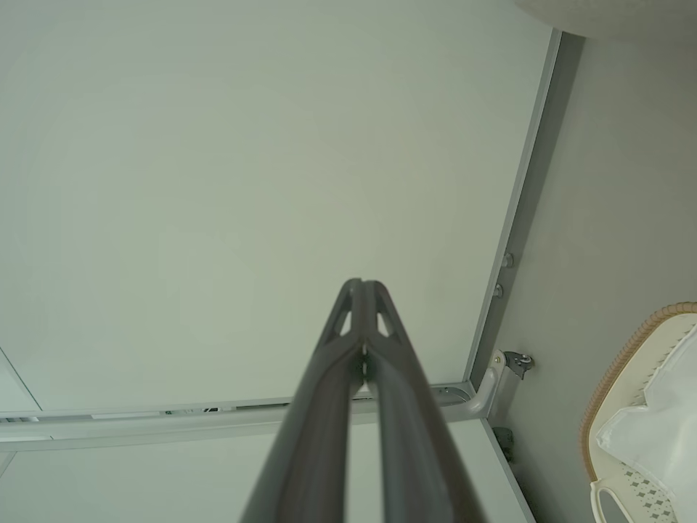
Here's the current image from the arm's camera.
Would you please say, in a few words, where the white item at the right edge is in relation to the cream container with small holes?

In the container

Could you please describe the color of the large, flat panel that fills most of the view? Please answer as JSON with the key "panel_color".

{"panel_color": "white"}

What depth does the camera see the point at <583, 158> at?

Roughly 24.8 inches.

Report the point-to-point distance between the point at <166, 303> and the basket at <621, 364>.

About 31.5 inches, straight-line.

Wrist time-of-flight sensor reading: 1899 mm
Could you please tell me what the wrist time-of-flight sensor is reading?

The wrist time-of-flight sensor reads 1899 mm.

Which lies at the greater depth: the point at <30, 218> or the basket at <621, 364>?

Looks like the point at <30, 218>.

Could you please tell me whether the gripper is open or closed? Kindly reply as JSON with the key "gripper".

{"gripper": "closed"}

